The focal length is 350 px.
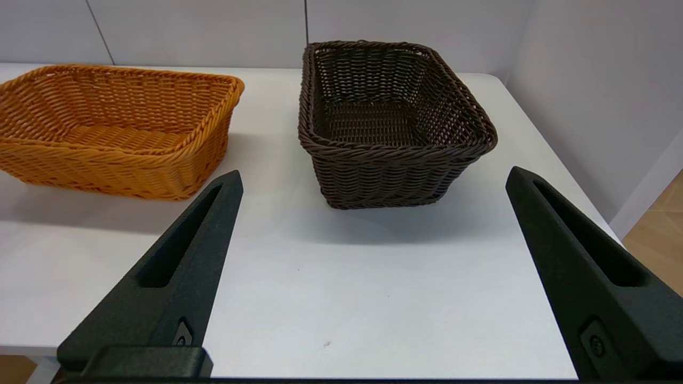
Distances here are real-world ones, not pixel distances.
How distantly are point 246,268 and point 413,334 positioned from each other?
0.162 metres

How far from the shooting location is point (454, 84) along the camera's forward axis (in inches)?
16.87

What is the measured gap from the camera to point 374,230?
1.198 ft

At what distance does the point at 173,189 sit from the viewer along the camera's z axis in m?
0.373

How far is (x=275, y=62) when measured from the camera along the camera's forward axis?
704 mm

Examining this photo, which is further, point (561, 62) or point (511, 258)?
point (561, 62)

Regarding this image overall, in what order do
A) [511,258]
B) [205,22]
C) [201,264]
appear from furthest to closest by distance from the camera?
[205,22] > [511,258] > [201,264]

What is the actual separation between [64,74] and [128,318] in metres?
0.558

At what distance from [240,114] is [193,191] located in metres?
0.209

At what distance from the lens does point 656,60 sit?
0.369 meters

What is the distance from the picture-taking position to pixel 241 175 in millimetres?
437

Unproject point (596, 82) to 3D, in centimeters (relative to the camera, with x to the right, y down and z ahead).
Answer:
(33.8, -14.8, 45.5)

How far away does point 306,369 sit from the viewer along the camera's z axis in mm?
256

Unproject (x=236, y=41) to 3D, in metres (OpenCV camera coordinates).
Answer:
(-0.208, -0.300, 0.678)

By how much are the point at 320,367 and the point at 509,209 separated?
0.889ft

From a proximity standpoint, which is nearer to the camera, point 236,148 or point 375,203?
point 375,203

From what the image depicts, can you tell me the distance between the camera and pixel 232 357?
262 mm
